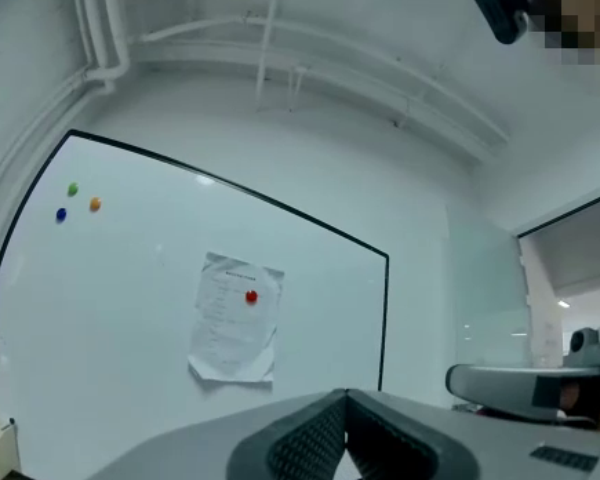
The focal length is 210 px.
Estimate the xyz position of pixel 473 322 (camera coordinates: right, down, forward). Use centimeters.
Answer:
(109.6, 48.4, 96.1)

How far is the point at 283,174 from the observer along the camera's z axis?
1.39 metres

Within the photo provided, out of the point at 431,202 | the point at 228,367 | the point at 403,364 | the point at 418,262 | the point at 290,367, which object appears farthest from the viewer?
the point at 431,202

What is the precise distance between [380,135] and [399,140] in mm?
229

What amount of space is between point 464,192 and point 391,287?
155.8cm

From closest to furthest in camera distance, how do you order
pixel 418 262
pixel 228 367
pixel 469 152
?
pixel 228 367
pixel 418 262
pixel 469 152

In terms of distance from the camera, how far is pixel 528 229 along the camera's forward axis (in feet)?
3.89

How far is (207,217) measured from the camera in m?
0.54

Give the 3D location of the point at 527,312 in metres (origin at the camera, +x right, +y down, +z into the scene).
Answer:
(1.757, 0.475, 0.964)

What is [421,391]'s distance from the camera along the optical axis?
85.2 cm

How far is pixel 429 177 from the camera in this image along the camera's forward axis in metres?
1.74

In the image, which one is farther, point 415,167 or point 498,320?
point 415,167

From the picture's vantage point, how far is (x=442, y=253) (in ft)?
4.40

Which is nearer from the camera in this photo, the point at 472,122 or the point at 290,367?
the point at 290,367

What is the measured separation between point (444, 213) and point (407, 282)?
86.4cm

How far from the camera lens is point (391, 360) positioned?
925 millimetres

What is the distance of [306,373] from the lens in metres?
0.50

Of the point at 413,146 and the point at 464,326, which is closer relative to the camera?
the point at 464,326

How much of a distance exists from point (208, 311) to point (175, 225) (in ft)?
0.72

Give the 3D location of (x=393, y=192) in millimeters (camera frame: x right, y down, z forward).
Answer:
(707, -393, 1524)

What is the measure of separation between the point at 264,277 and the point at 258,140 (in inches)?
49.81

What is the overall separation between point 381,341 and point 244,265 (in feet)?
1.76

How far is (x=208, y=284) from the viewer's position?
1.590ft
